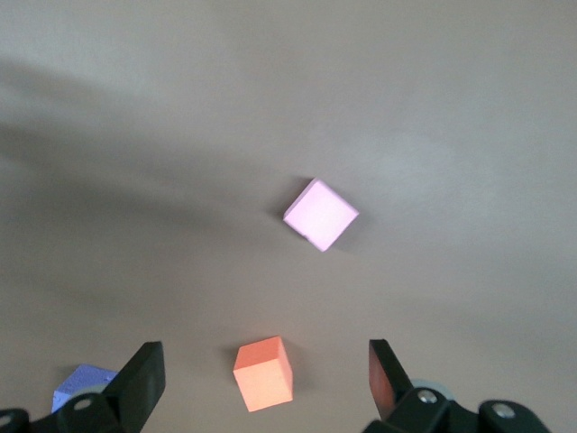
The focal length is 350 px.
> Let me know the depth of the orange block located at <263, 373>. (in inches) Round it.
The depth is 17 in.
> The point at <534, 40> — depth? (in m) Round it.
0.42 m or so.
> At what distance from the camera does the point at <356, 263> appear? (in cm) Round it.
The point at <356, 263> sits about 48 cm away.
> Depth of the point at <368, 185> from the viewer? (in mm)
Maybe 459 mm.
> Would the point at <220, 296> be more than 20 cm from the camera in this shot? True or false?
true
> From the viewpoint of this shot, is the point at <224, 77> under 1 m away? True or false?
true
